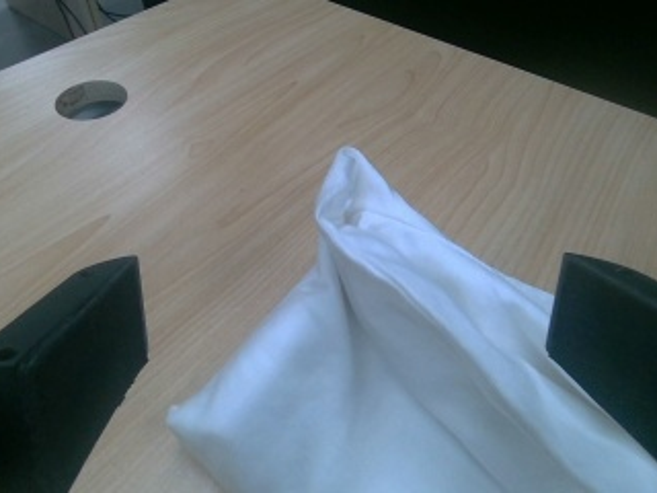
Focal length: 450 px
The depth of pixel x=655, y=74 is 36.9 centimeters.
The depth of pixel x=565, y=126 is 32.8 centimeters.
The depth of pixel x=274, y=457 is 15.6 centimeters.
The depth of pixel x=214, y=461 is 15.1 centimeters.
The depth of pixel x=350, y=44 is 38.0 centimeters.
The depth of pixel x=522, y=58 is 40.0 centimeters.
